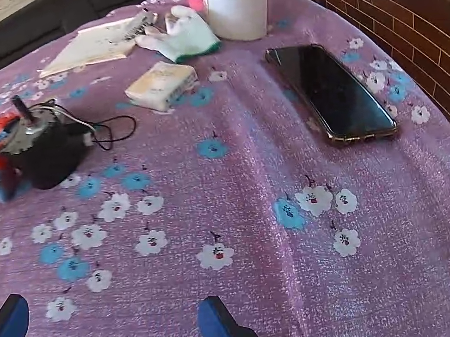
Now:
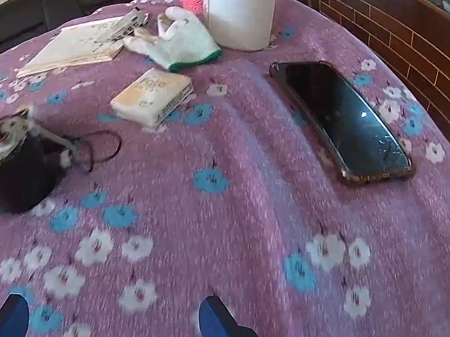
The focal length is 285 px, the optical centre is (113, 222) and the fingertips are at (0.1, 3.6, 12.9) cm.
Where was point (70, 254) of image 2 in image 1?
[94, 214]
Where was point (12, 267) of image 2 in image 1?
[43, 231]
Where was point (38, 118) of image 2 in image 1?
[63, 107]
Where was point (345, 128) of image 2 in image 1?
[331, 98]
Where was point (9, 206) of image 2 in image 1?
[39, 182]
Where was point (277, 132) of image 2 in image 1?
[270, 107]
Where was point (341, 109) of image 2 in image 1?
[329, 83]
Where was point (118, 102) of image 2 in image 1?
[132, 91]
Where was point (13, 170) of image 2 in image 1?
[43, 150]
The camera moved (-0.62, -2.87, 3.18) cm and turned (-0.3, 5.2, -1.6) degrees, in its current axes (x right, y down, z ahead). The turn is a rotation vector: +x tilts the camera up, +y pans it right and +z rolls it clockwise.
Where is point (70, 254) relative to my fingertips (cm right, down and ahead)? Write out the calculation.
Same point in image 1: (94, 214)
Lens distortion: small
Corrected for the turn = (94, 214) rotated by (0.3, -5.2, 1.6) degrees = (68, 212)
Parallax in y = 212 − 254 = -42 px
Pixels from centre = 212 − 222 = -10 px
Depth = (focal length × move down − pixels from centre × move ahead) ÷ parallax = (285 × (-2.87) − (-10) × 3.18) ÷ (-42) = (-817.95 − (-31.8)) ÷ (-42) = -786.15 ÷ (-42) = 18.7 cm
Right of the camera = (x − centre x) × depth ÷ focal length = (70 − 113) × 18.7 ÷ 285 = -2.8 cm
Down from the camera = (y − centre y) × depth ÷ focal length = (254 − 222) × 18.7 ÷ 285 = 2.1 cm
Offset = (right, down, depth) − fingertips = (-2.8, 2.1, 18.7) − (0.1, 3.6, 12.9) = (-2.9, -1.5, 5.8) cm
Between the fingers? no
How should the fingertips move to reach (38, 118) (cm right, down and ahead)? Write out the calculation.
Same point in image 1: (63, 107)
Lens distortion: too large to triangulate
Depth by eye ≈ 30.0 cm
Right of the camera ≈ -8.5 cm
Down from the camera ≈ -11.8 cm
Offset = (right, down, depth) − fingertips = (-8.5, -11.8, 30.0) − (0.1, 3.6, 12.9) = (-8.6, -15.4, 17.1) cm
Between the fingers? no
